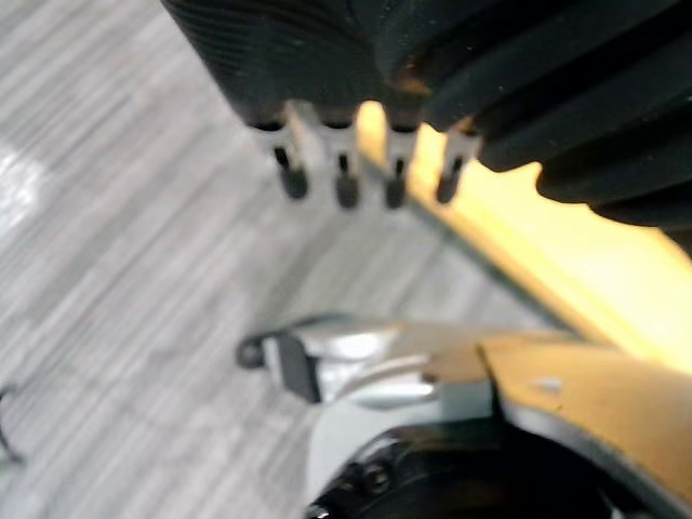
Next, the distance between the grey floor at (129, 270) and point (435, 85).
56 cm.
